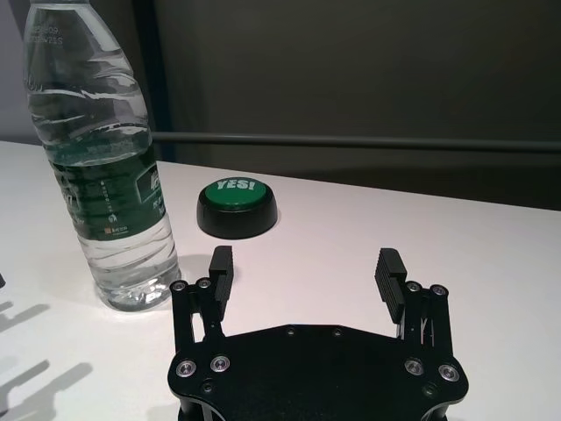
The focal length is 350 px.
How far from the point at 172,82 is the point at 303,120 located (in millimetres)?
358

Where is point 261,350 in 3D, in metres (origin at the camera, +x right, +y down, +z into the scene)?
(-0.006, 0.042, 0.106)

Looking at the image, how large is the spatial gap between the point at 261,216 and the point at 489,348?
21.9 cm

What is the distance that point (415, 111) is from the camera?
815 millimetres

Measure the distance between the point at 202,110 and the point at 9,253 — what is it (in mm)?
668

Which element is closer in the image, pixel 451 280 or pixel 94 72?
pixel 94 72

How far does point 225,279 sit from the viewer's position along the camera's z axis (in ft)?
0.495

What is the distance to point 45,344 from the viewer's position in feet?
0.789

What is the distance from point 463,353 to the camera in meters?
0.233

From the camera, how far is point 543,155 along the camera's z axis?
0.808 metres

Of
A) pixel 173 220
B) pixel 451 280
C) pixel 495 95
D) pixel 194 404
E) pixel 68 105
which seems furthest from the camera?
pixel 495 95

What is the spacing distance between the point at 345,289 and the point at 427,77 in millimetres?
668

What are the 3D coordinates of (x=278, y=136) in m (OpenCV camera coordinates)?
(-0.010, -0.177, 0.785)

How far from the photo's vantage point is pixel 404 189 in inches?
37.08

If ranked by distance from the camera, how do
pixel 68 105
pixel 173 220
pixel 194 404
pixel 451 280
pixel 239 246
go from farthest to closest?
1. pixel 173 220
2. pixel 239 246
3. pixel 451 280
4. pixel 68 105
5. pixel 194 404

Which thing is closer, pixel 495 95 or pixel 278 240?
pixel 278 240

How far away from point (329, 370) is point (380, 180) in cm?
89.1

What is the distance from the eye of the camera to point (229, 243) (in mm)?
343

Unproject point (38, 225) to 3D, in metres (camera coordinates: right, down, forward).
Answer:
(-0.266, 0.013, 0.373)

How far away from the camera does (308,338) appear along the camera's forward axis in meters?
0.109

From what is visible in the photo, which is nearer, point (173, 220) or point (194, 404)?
point (194, 404)

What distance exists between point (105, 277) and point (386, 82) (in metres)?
0.746

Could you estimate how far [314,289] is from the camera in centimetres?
28.6
